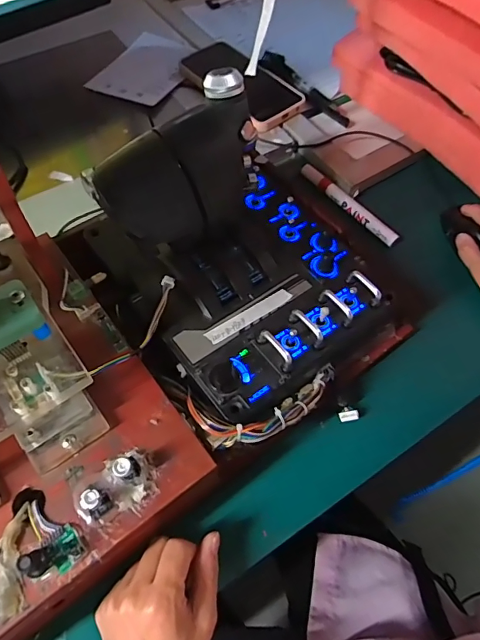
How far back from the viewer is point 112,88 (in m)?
0.578

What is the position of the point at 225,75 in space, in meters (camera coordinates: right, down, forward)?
(-0.012, -0.198, 0.363)

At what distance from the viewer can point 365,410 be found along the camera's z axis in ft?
1.282

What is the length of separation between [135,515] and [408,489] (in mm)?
458

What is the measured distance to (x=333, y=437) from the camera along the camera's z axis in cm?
38.0

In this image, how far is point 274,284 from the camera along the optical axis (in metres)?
0.377

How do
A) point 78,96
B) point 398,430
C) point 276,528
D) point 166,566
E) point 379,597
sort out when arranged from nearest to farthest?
point 166,566, point 276,528, point 398,430, point 379,597, point 78,96

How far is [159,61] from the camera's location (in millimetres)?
613

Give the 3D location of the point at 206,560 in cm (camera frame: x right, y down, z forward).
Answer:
(-2.3, 16.3, 30.4)

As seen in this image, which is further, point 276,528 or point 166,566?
point 276,528

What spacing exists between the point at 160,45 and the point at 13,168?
0.964 feet

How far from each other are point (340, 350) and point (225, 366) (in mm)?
102

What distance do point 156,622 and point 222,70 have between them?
39.8 centimetres

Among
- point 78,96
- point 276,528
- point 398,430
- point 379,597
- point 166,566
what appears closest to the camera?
point 166,566

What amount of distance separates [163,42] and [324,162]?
31.8cm

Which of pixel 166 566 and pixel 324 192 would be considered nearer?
pixel 166 566

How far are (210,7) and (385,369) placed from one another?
25.27 inches

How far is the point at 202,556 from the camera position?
304 millimetres

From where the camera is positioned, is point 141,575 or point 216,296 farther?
point 216,296

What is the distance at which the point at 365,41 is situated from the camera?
0.538 meters

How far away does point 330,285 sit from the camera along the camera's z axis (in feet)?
1.234

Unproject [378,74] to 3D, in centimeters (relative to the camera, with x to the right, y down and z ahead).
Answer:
(16.7, -29.4, 53.8)

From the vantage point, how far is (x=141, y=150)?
342 millimetres
